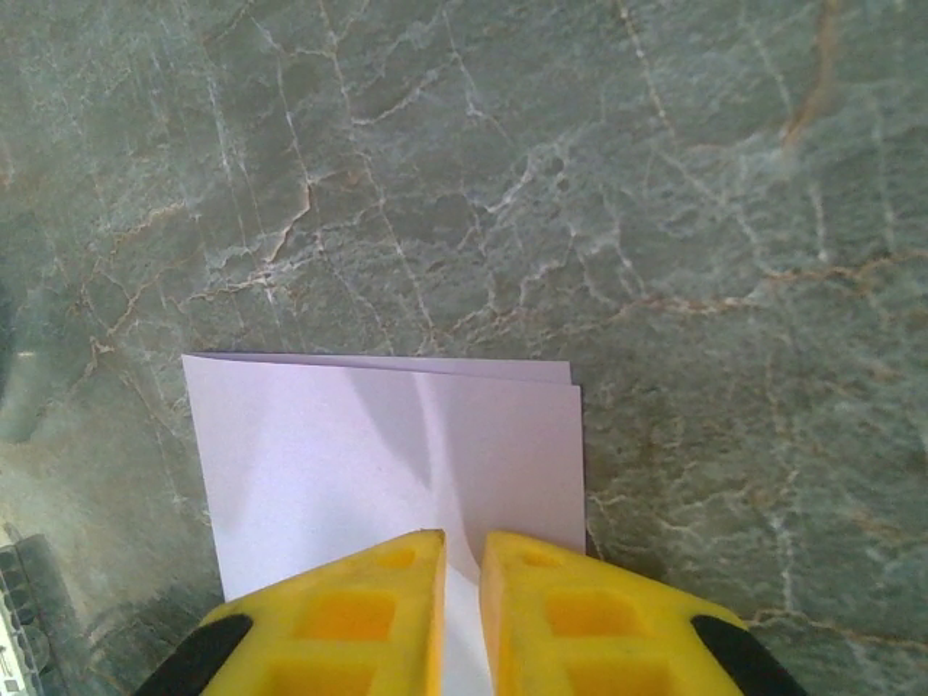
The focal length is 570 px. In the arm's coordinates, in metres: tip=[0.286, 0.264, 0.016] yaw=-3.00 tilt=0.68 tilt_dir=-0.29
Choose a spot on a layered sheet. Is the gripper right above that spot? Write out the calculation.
Layered sheet: at (363, 450)
Where the gripper would land: (477, 552)
Error right in the image ≈ -0.025 m
Error up in the image ≈ 0.013 m
Image right, in the arm's axes = (cos(yaw), sin(yaw)) = (cos(-3.00), sin(-3.00)) = (-0.990, -0.141)
Image up, in the arm's axes = (-sin(yaw), cos(yaw)) = (0.141, -0.990)
Move = error right × image right + error up × image up = -0.025 × (-0.990, -0.141) + 0.013 × (0.141, -0.990) = (0.027, -0.009) m
Goal = tip + move = (0.286, 0.264) + (0.027, -0.009) = (0.313, 0.255) m
Distance to move = √(0.027² + (-0.009)²) = 0.028 m
Lined up (within 0.02 m)? 0.028 ≥ 0.02, so no
